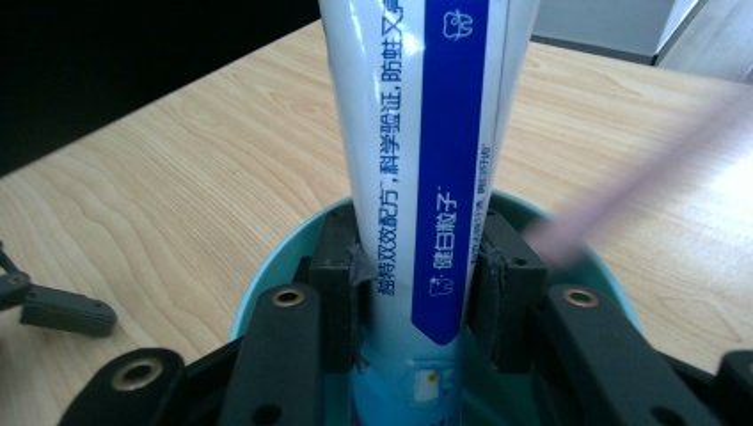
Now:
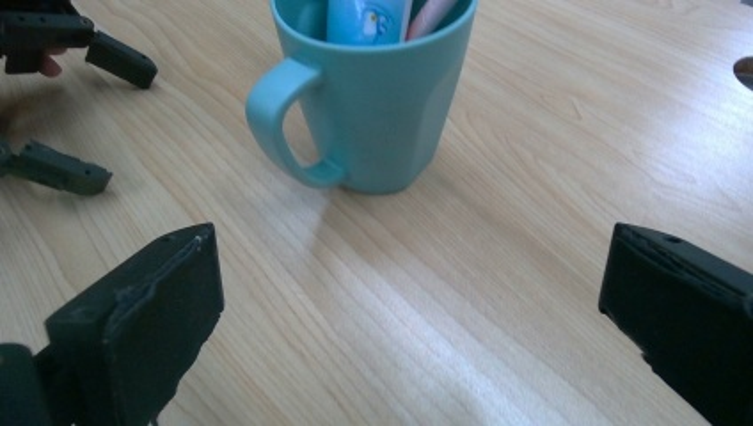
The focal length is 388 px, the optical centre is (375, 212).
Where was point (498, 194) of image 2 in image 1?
out of view
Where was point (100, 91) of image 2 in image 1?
[47, 345]
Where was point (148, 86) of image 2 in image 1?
[108, 333]
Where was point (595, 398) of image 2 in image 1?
out of view
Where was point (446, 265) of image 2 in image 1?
out of view
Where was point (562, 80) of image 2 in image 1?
[686, 274]
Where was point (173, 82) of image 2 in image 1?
[141, 320]
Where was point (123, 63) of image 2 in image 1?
[68, 318]
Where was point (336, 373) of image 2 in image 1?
out of view
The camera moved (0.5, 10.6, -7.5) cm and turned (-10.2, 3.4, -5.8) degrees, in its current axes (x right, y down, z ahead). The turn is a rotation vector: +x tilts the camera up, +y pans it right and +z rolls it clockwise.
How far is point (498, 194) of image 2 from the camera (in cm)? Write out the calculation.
In image 1: out of view, so can't triangulate
Estimated depth ≈ 22.4 cm
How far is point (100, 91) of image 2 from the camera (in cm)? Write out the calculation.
In image 1: (47, 345)
Lens distortion: small
With the camera's turn undone = (47, 345) rotated by (10.2, -3.4, 5.8) degrees = (10, 242)
Shift in y = 242 - 91 = 151 px
Pixels from centre = 242 - 212 = 30 px
Depth = (focal length * move down - pixels from centre * move ahead) / shift = (388 * 10.6 - 30 * (-7.5)) / 151 = (4112.8 - (-225)) / 151 = 4337.8 / 151 = 28.7 cm
